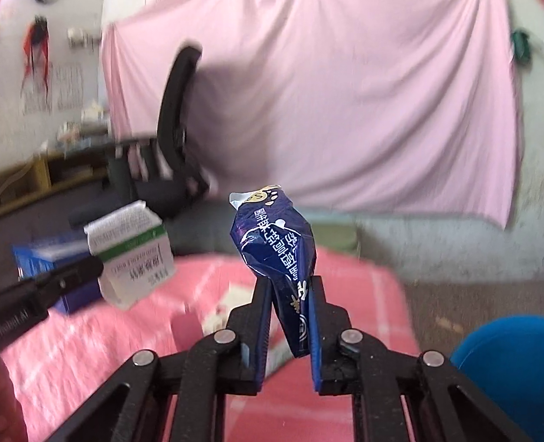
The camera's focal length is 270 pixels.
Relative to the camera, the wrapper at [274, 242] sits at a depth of 128 mm.
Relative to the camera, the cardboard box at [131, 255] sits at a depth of 194 mm.
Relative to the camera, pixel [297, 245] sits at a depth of 125 mm.
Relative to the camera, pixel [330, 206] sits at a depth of 1037 mm.
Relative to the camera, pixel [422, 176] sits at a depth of 871 mm.
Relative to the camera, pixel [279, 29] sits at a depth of 856 mm.
